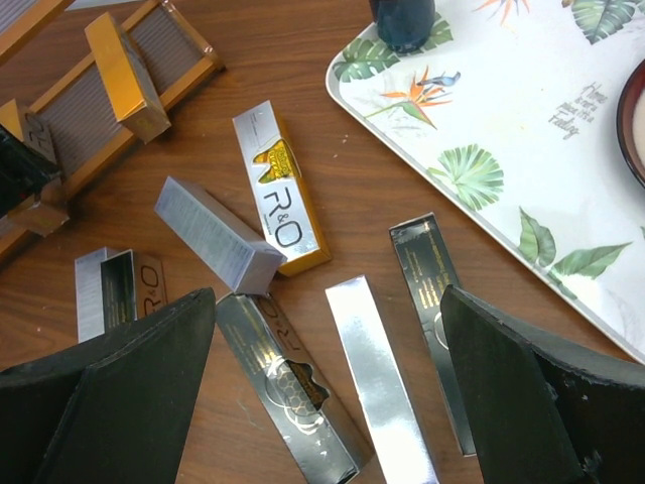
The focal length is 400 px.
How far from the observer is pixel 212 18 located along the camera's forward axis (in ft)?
1.820

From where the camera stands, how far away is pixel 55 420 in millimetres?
65

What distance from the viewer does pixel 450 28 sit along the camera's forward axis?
0.434m

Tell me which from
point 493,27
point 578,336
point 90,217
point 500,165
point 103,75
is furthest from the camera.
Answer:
point 90,217

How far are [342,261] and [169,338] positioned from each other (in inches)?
11.59

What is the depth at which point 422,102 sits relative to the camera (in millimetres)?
417

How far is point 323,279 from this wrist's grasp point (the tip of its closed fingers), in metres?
0.249

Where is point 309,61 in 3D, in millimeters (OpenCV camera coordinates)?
(-25, -229, 483)

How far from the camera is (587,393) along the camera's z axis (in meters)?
0.065

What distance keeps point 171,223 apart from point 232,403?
19.4 centimetres

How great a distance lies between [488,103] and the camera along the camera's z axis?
39.6 cm

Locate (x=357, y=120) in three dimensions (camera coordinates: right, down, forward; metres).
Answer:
(0.030, -0.142, 0.440)

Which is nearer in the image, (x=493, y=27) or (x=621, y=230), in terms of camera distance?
(x=621, y=230)

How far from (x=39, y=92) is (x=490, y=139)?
0.669 m

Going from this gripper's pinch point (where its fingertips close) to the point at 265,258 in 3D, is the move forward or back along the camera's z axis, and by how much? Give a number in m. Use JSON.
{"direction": "forward", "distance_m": 0.200}

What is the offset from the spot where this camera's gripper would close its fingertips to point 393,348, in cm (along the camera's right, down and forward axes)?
(5.3, 6.4, 17.4)

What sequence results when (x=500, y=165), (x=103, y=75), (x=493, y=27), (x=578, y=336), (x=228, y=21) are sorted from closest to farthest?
(x=578, y=336) → (x=500, y=165) → (x=493, y=27) → (x=103, y=75) → (x=228, y=21)

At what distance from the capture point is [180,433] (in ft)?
0.384

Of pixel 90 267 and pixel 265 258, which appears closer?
pixel 265 258

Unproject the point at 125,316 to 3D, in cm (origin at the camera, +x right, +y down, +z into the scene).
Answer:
(-20.4, 6.7, 39.2)

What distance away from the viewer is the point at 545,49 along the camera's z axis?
39.6 centimetres

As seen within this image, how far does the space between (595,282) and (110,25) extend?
0.614 meters

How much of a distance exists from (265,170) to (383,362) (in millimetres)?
222

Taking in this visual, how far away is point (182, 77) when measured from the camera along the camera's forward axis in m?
0.500

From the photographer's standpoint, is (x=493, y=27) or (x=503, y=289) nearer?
(x=503, y=289)

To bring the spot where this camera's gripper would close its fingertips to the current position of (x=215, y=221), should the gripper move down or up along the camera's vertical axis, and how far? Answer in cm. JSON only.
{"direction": "up", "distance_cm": 4.3}

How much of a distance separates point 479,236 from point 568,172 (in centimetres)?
9.7
